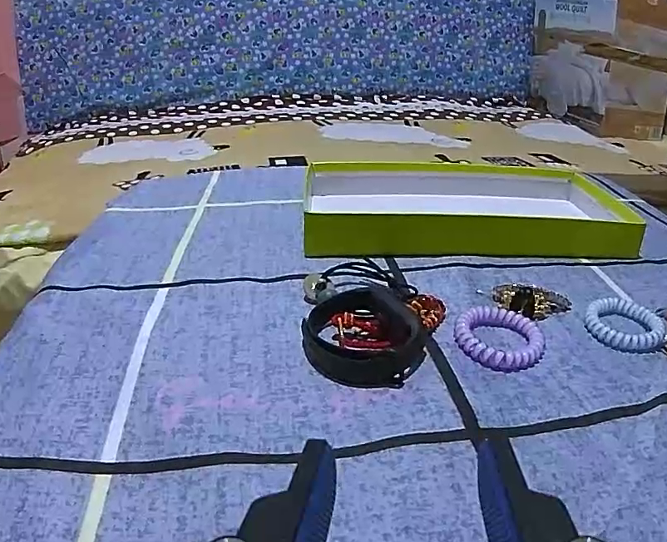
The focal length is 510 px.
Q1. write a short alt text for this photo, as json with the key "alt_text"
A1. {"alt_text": "a gripper's view of coiled hair ties, bracelets and an open green box on a blue cloth with black and white lines"}

Q2. Along the viewing direction, how far away is the point at x=145, y=322? [centimeters] Use a full sentence.
A2. The depth of the point at x=145, y=322 is 29.0 centimetres.

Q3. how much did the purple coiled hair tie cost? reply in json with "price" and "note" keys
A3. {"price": null, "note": "can't tell from the photo, there's no price shown for it"}

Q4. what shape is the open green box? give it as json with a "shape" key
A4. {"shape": "rectangular"}

